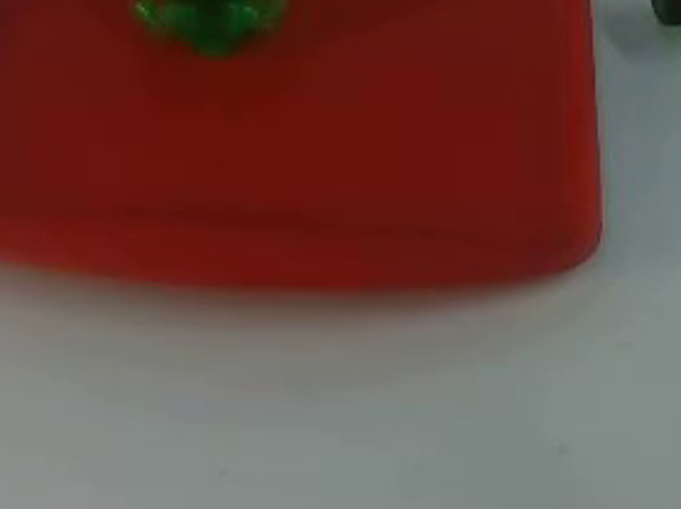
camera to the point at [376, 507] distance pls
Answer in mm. Depth: 448 mm.
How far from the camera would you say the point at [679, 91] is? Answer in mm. Looks like 567 mm.
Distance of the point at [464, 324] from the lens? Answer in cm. Around 49.2 cm.
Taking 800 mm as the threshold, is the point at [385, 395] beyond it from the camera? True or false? False.
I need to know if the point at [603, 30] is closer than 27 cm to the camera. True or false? False.
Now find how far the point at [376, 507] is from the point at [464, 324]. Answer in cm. It's about 7.5 cm.
